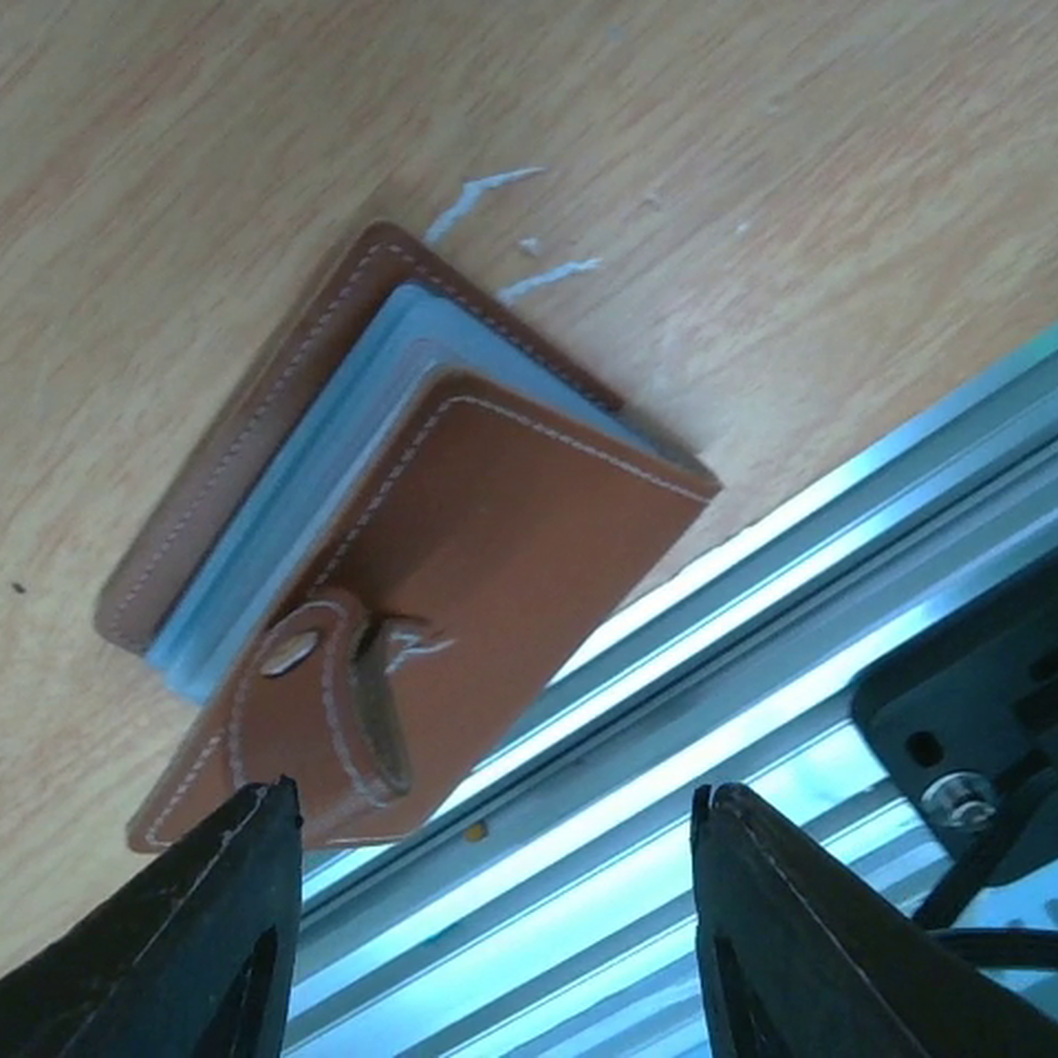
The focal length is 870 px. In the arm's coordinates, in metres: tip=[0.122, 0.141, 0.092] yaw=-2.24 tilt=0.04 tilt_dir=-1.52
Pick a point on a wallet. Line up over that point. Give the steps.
Wallet: pixel (417, 505)
Going straight down, the gripper lands at: (488, 579)
Error right in the picture: about -0.011 m
Error up in the picture: about 0.018 m
Picture right, in the arm's axes = (cos(yaw), sin(yaw)) = (cos(-2.24), sin(-2.24)) = (-0.620, -0.784)
Picture up, in the arm's axes = (-sin(yaw), cos(yaw)) = (0.784, -0.620)
Move = error right * picture right + error up * picture up = -0.011 * (-0.620, -0.784) + 0.018 * (0.784, -0.620) = (0.021, -0.003) m
New position = tip + move = (0.122, 0.141) + (0.021, -0.003) = (0.143, 0.138) m
Length of the move = sqrt(0.021^2 + (-0.003)^2) = 0.021 m
Lined up before moving (within 0.02 m)? 0.021 >= 0.02, so no
